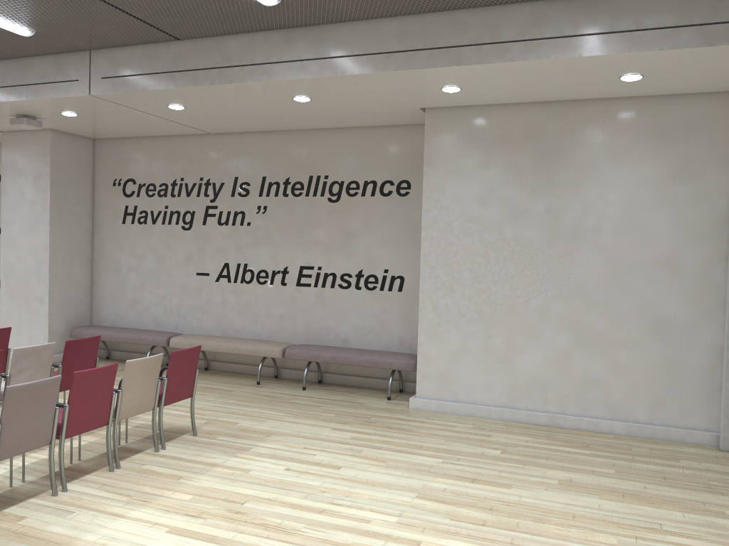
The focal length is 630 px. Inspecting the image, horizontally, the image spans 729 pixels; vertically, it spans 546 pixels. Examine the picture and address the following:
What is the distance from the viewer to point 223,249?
9318 mm

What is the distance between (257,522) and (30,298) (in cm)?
702

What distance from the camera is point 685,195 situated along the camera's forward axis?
6353 millimetres

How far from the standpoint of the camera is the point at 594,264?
6.67 metres

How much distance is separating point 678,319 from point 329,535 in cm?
431

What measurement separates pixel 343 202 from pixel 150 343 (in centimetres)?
346

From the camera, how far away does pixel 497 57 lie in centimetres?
548

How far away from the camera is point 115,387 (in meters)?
8.07

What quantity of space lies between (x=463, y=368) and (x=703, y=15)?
13.6 ft

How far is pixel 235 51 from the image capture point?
642 cm

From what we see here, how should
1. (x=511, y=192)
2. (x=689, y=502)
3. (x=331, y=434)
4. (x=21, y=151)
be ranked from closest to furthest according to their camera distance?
(x=689, y=502) < (x=331, y=434) < (x=511, y=192) < (x=21, y=151)

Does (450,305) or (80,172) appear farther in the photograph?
(80,172)

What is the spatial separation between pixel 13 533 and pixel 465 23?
17.0ft

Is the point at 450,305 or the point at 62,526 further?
the point at 450,305

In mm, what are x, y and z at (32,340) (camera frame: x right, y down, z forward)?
(-5037, 1022, 9575)

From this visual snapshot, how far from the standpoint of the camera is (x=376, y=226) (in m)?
8.45

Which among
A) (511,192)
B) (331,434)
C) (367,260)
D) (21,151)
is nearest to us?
(331,434)

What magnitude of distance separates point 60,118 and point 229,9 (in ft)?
13.0

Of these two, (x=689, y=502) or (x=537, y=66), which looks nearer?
(x=689, y=502)

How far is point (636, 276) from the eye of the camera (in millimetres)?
6534

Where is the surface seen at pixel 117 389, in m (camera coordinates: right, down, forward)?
(-2.01, 0.95, 5.12)

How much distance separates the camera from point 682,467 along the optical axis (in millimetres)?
5598

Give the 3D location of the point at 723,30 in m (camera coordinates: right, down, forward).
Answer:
(2.77, -1.87, 4.86)
